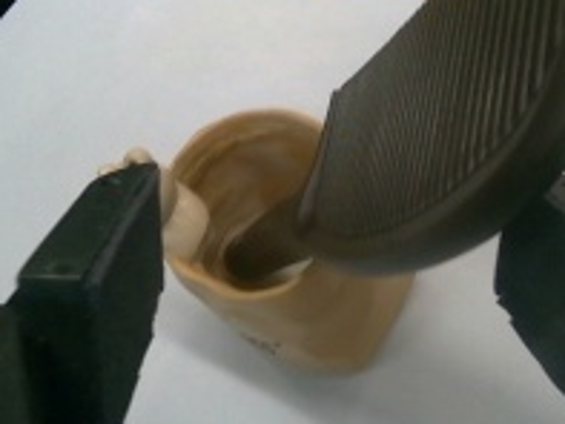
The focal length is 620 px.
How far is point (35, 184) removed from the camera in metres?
0.380

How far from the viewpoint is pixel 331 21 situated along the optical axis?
34.6cm

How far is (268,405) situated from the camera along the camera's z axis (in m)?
0.245

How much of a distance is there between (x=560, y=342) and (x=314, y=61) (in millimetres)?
268

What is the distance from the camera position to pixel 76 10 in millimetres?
471

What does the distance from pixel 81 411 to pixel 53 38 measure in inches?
17.37

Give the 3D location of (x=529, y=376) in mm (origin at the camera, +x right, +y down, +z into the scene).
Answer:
(82, 55, 211)

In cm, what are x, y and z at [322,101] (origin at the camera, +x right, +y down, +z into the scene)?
(2.1, -5.7, 31.8)

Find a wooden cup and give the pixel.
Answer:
(305, 273)

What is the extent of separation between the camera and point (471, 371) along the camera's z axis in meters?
0.219

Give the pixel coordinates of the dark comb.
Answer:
(471, 110)

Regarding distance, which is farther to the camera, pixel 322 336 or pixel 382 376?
pixel 382 376

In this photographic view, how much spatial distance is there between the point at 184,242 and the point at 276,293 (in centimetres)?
3.9

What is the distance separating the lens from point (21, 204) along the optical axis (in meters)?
0.376

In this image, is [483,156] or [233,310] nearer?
[483,156]

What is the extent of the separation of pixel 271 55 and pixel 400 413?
0.211 metres

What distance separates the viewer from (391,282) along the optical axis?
21.6 cm

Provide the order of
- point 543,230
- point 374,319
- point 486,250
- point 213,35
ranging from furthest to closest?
point 213,35, point 486,250, point 374,319, point 543,230

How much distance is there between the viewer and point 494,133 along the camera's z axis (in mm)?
67
